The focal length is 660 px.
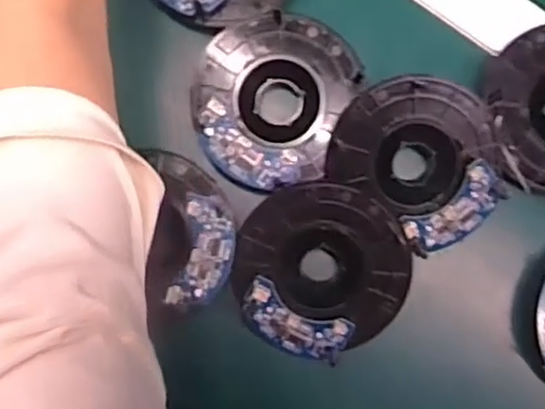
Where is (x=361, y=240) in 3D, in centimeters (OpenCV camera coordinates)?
(5.2, 2.1, 38.4)

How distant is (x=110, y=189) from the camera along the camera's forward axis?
0.834 feet

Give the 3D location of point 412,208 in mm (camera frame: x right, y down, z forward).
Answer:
(84, 3, 397)

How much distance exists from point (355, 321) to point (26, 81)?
8.92 inches

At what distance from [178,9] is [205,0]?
0.017 meters

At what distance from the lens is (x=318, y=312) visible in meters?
0.389

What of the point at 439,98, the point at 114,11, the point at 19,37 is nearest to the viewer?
the point at 19,37

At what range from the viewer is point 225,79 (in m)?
0.391

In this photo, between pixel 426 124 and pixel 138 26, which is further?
pixel 138 26

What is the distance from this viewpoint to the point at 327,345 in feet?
1.285

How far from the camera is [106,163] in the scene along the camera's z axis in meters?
0.253

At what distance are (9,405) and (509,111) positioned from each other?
0.311 m

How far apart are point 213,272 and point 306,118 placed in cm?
10.6

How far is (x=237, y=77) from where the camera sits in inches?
15.39

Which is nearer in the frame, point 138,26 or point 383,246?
point 383,246

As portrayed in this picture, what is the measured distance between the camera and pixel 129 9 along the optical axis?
448mm

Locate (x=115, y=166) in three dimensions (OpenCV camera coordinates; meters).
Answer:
(-0.060, -0.015, 0.257)

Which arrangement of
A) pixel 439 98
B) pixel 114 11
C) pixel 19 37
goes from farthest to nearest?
1. pixel 114 11
2. pixel 439 98
3. pixel 19 37

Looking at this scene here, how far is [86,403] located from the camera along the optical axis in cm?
20.3

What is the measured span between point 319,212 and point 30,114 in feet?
0.589

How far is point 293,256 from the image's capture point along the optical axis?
0.389 metres

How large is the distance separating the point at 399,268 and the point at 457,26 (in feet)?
0.506

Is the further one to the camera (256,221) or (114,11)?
(114,11)
